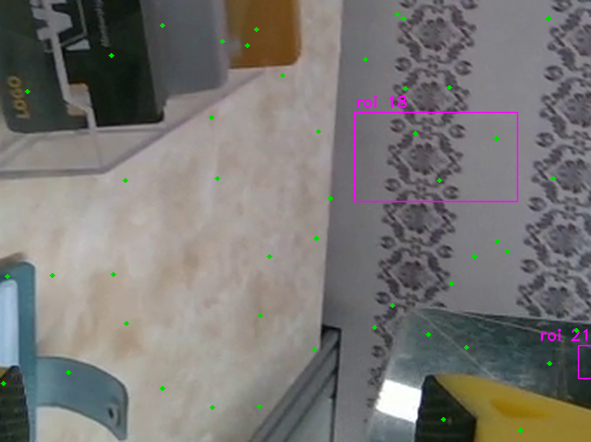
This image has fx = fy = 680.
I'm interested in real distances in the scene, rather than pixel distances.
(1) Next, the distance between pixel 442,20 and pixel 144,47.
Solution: 48.6 cm
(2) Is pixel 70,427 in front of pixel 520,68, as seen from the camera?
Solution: yes
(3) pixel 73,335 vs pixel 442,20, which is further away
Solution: pixel 442,20
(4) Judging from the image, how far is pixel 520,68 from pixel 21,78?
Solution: 51.6 cm
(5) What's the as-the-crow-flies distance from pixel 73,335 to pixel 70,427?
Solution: 4.3 cm
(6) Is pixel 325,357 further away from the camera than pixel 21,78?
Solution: yes
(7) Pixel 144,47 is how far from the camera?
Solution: 21.1 cm
